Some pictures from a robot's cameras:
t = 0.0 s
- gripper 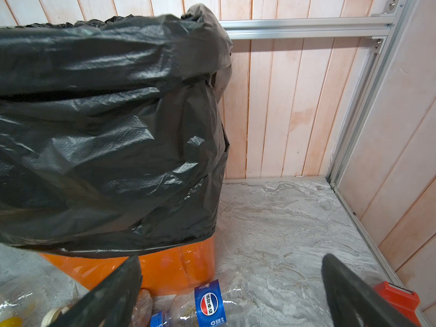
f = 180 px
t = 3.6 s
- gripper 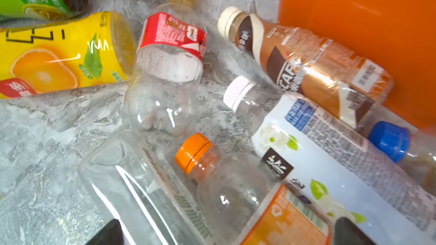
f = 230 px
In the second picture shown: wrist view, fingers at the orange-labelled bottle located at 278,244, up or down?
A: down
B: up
A: down
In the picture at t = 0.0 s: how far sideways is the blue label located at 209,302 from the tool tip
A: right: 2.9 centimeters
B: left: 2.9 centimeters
B: left: 2.9 centimeters
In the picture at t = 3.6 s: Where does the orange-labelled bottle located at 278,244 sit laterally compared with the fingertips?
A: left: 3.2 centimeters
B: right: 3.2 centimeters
B: right: 3.2 centimeters
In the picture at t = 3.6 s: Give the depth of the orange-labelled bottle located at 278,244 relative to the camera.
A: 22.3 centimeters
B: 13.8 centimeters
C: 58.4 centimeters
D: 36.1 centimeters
B: 13.8 centimeters
